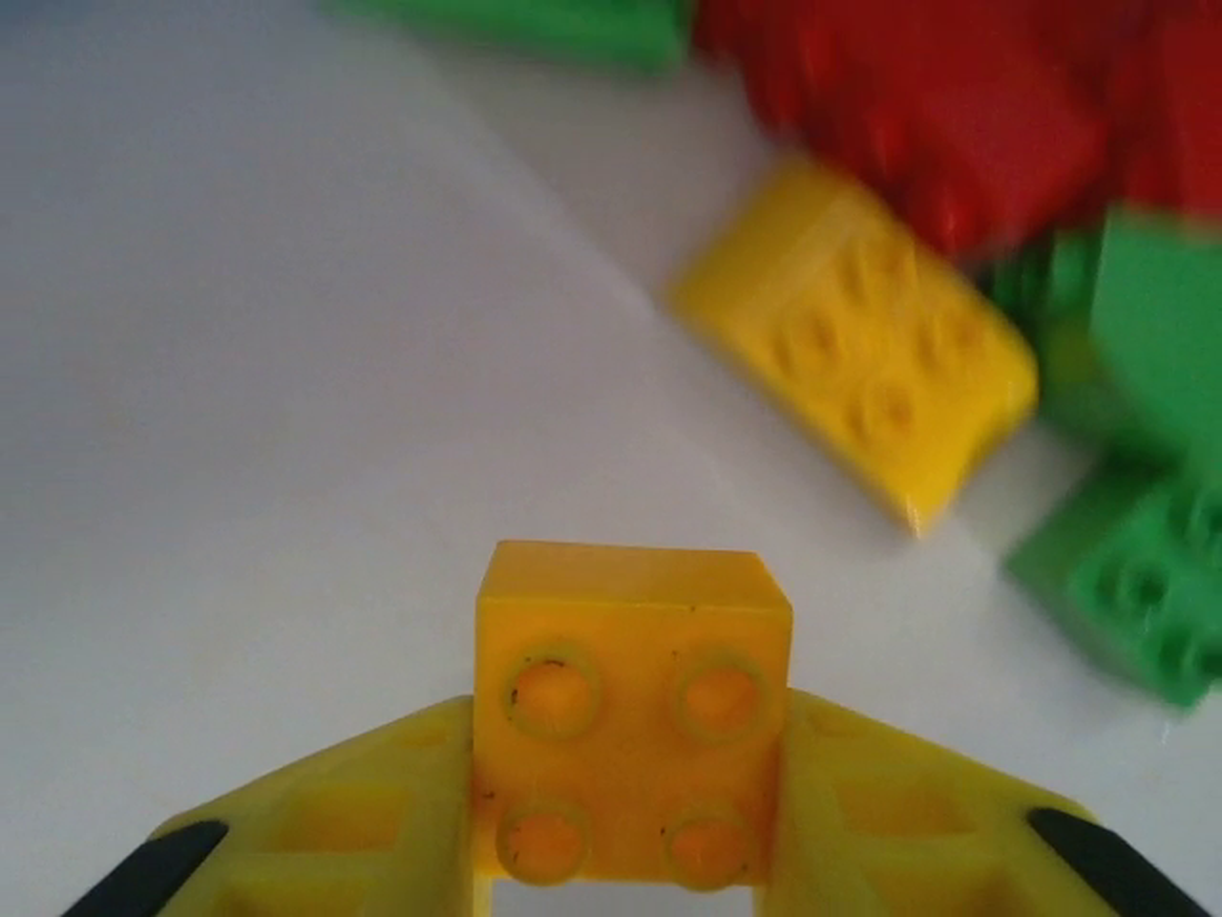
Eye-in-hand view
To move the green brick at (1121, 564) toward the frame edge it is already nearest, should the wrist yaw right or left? Left.
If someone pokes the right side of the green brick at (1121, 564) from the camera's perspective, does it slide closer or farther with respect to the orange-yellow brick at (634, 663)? Closer.
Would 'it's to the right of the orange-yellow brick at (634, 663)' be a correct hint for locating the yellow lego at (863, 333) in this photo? Yes.
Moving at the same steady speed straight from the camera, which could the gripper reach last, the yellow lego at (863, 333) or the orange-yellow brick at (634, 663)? The yellow lego.
